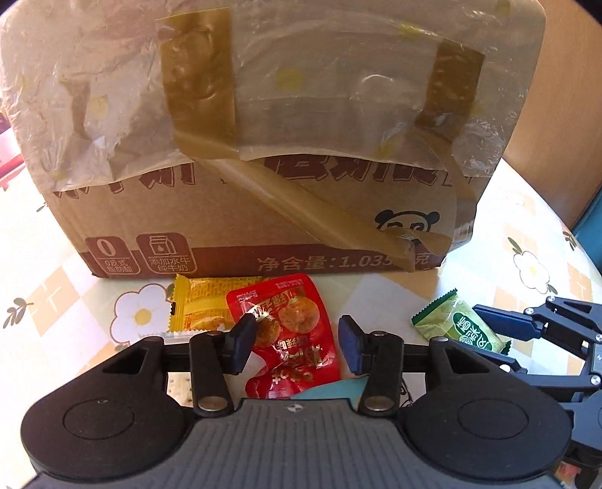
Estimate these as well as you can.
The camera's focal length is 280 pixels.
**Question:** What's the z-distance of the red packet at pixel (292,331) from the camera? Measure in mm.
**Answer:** About 164 mm.

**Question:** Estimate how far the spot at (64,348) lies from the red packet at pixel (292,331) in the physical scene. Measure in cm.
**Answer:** Straight line: 18 cm.

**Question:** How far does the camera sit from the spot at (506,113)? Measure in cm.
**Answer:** Depth: 11 cm.

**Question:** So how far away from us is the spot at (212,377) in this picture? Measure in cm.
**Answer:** Its depth is about 7 cm.

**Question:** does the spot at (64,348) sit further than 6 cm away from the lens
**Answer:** yes

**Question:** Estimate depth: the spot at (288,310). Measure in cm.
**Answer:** Depth: 17 cm.

